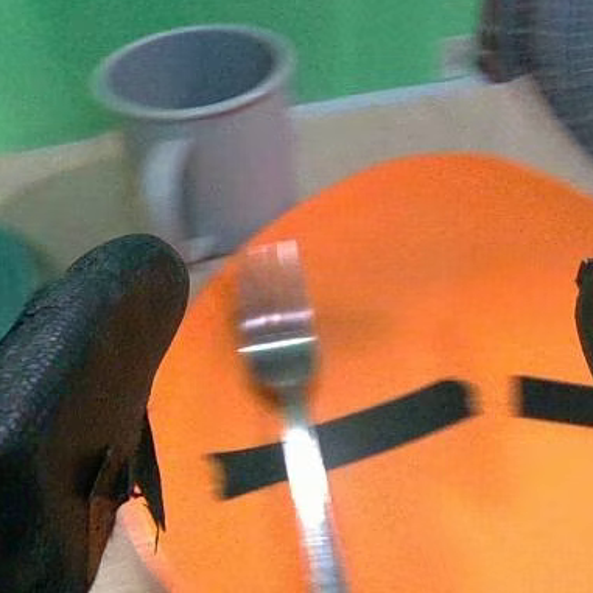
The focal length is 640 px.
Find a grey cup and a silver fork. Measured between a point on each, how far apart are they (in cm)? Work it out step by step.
Grey cup: at (198, 94), depth ≈ 30.2 cm
Silver fork: at (274, 305), depth ≈ 25.3 cm
Difference in the image plane ≈ 10.2 cm
Depth difference = 30.2 − 25.3 = 4.9 cm
Distance = √(difference in the image plane² + depth difference²) = √(10.2² + 4.9²) = 11.3 cm
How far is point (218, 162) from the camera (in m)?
0.25
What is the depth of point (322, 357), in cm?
24.2
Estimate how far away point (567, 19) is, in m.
0.46
